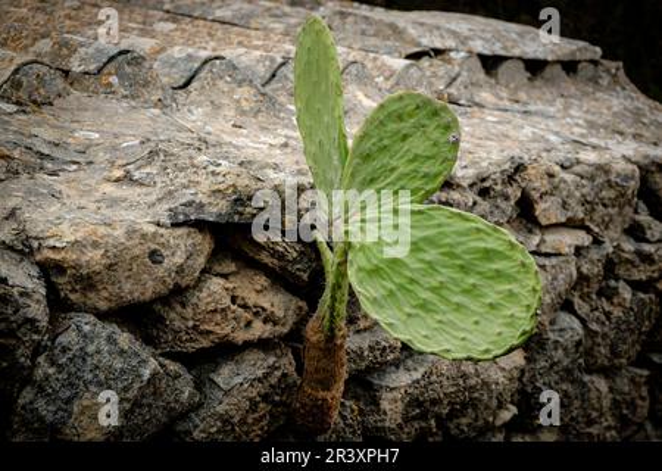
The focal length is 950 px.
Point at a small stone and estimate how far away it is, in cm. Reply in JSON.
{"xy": [241, 396], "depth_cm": 145.3}
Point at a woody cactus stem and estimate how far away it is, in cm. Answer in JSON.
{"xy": [325, 351], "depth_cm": 142.6}
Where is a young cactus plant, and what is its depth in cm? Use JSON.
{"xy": [445, 243], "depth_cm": 122.7}
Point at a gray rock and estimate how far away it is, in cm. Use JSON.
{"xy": [94, 374], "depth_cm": 129.3}
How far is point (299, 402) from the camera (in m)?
1.496
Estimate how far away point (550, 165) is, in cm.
192.9
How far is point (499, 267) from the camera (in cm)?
121.4
